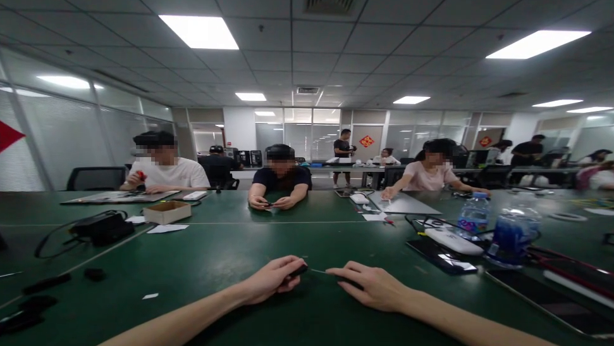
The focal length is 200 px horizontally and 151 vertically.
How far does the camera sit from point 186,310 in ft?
0.805

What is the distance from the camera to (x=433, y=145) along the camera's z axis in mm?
1476

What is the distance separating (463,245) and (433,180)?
1288 mm

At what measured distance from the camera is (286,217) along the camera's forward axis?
0.892 meters

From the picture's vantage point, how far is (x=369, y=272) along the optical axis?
0.332 m

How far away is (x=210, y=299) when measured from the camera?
10.55 inches

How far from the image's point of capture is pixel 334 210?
1070 mm

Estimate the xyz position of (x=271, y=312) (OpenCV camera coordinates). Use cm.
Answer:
(-6.0, 30.7, 29.3)

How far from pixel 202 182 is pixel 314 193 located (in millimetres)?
882

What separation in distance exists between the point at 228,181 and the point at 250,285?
2699 mm

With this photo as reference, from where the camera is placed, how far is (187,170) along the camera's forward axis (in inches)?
58.27

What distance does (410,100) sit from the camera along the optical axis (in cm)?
460.7

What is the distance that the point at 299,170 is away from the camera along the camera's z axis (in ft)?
4.206

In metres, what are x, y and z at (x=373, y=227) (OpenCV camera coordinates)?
(0.361, 0.400, 1.046)

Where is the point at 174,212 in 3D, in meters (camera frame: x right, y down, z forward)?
(-0.498, 0.198, 0.713)
